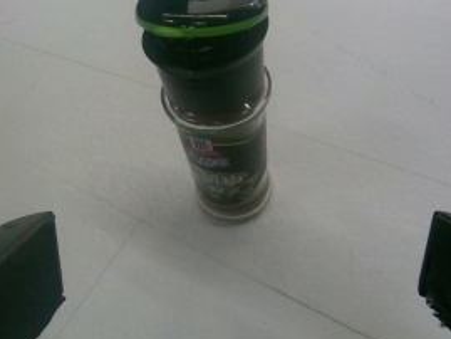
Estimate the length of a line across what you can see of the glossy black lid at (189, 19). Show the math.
Physical size ≈ 3.7 cm
Endpoints: (138, 19), (264, 19)
Size in pixels = 264 - 138 = 126 px
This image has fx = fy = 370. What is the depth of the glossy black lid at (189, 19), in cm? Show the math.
Depth = focal length × physical size / size in pixels = 370 × 3.7 / 126 = 10.9 cm
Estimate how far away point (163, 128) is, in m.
0.24
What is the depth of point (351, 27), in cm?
26.6
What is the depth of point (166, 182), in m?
0.22
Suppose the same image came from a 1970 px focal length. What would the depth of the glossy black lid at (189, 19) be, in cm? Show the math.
Depth = focal length × physical size / size in pixels = 1970 × 3.7 / 126 = 57.8 cm
